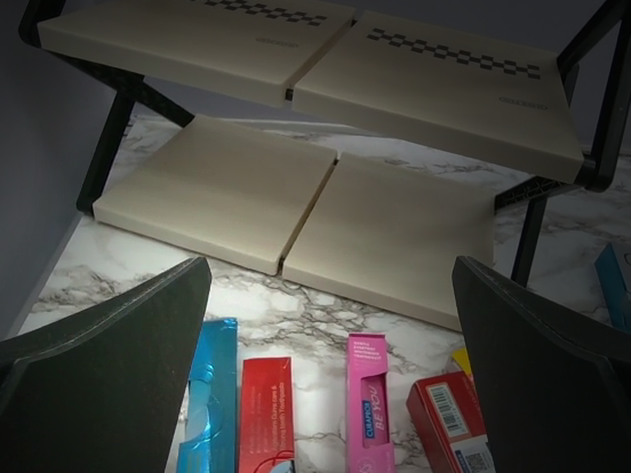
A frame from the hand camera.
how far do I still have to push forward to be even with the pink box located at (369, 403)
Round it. Approximately 0.04 m.
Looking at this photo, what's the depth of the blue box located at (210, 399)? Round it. Approximately 0.34 m.
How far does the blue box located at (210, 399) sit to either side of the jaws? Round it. Left by 0.10 m.
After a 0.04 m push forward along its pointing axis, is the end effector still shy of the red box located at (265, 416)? Nope.
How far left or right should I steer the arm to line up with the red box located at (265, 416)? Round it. Left by 0.06 m.
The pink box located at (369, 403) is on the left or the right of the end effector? Right.
